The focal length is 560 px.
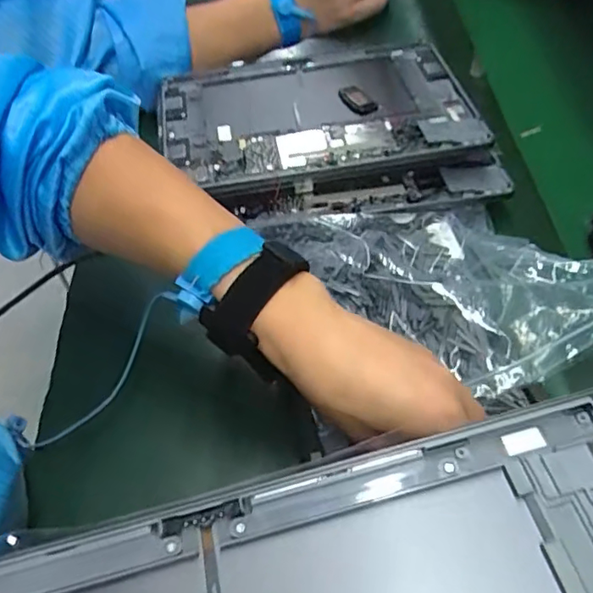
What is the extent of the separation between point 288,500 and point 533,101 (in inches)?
45.97

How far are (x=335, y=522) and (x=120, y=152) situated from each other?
225 millimetres

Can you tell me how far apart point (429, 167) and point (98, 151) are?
259mm

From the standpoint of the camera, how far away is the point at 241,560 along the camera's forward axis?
15.4 cm

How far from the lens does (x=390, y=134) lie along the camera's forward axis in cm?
45.0

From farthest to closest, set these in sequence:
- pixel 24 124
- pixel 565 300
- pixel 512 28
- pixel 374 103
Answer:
pixel 512 28
pixel 374 103
pixel 565 300
pixel 24 124

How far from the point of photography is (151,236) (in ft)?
0.98

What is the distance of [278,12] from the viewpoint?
1.780ft

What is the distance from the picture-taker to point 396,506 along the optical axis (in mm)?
159

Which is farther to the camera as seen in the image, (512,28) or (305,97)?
(512,28)

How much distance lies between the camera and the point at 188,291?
295 millimetres

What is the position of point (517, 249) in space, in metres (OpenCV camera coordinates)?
(0.156, -0.033, 0.401)

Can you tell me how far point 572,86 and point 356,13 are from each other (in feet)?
2.31

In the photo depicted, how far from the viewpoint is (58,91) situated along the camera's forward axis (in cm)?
28.9

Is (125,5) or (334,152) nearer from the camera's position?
(334,152)

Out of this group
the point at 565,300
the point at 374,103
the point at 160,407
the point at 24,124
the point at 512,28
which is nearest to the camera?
the point at 24,124

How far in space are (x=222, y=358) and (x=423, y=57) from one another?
33.6 centimetres

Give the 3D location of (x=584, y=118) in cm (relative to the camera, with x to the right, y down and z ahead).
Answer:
(57.1, -35.3, 111.9)

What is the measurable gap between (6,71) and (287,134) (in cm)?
21.1

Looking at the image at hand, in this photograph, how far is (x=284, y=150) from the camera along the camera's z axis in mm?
446

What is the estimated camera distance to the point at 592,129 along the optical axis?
1137mm

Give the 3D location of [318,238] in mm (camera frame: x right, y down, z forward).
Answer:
(16, -43, 416)

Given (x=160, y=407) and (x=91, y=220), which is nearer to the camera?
(x=91, y=220)
